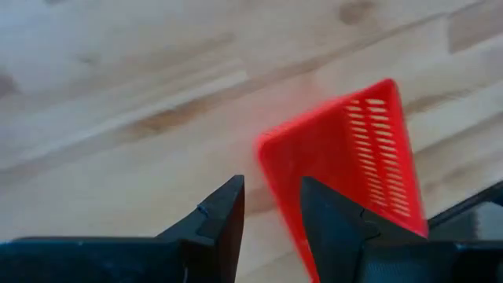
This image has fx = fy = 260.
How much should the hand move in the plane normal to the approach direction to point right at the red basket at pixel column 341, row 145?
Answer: right by 6.9 cm, down by 2.5 cm
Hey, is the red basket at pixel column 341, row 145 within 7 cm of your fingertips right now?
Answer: nope
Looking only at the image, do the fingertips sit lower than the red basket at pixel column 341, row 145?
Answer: yep
